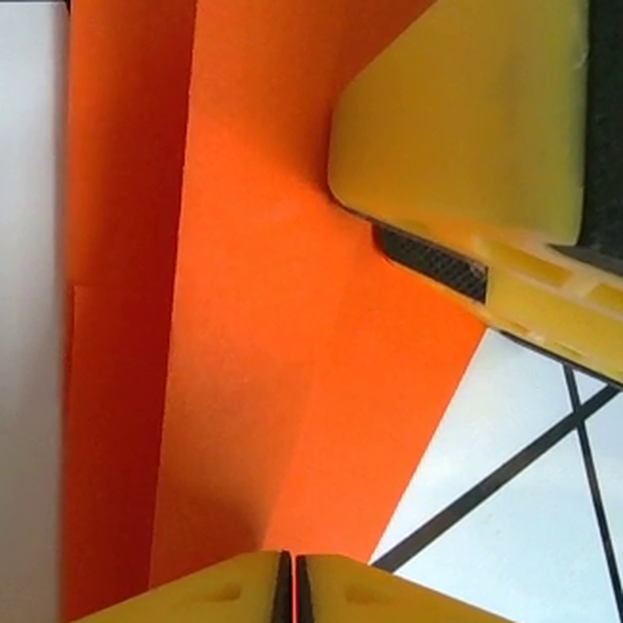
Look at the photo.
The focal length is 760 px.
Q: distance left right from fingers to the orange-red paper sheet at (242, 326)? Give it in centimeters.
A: The horizontal offset in the image from the tool tip to the orange-red paper sheet is 0.7 cm to the left.
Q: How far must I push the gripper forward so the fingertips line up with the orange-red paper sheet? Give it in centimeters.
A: Ignoring sideways offset, the orange-red paper sheet is ahead of the fingertips along the tool axis by 2.2 cm.
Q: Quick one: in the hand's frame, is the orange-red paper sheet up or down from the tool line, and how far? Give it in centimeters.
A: Seen from the wrist camera, the orange-red paper sheet sits off the gripper axis vertically, at 2.5 cm up.
